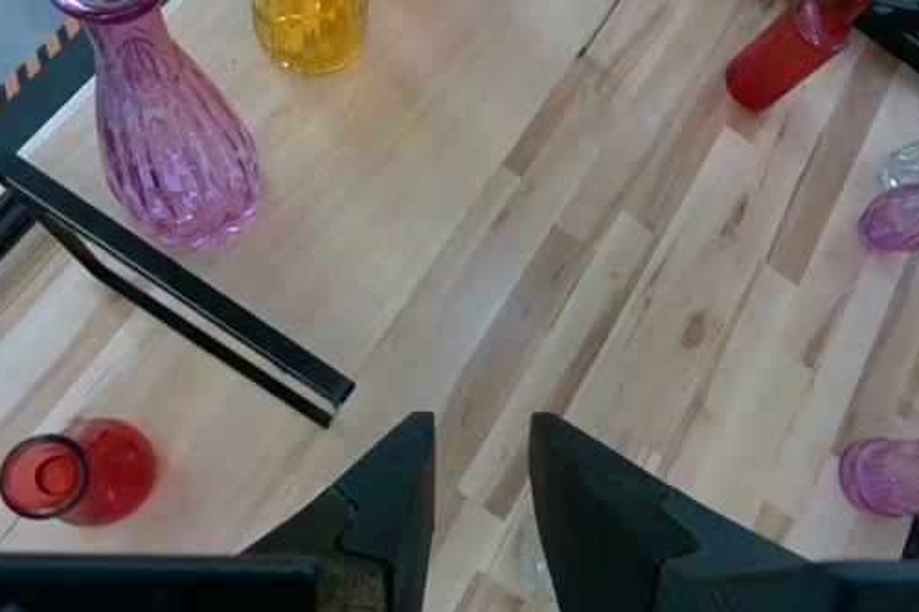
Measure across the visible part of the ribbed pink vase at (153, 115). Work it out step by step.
Actual span ≈ 5.0 cm
Edge pixels: (98, 133), (221, 95)
Span in pixels = sqrt((221 - 98)^2 + (133 - 95)^2) = 129 px
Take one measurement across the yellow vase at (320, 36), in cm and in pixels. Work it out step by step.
Actual span ≈ 5.5 cm
Edge pixels: (258, 36), (363, 36)
Span in pixels = 363 - 258 = 105 px
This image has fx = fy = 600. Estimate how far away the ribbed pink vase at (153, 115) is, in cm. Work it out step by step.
Distance from the camera = focal length * actual span / span in pixels = 600 * 5.0 / 129 = 23.3 cm
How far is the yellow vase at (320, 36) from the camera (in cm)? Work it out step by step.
Distance from the camera = focal length * actual span / span in pixels = 600 * 5.5 / 105 = 31.4 cm
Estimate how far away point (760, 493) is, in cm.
49.1
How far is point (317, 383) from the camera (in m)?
0.268
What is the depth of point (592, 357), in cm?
48.8
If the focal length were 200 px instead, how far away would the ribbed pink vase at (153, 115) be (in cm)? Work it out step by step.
Distance from the camera = focal length * actual span / span in pixels = 200 * 5.0 / 129 = 7.8 cm
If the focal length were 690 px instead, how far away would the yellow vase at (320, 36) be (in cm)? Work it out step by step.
Distance from the camera = focal length * actual span / span in pixels = 690 * 5.5 / 105 = 36.1 cm
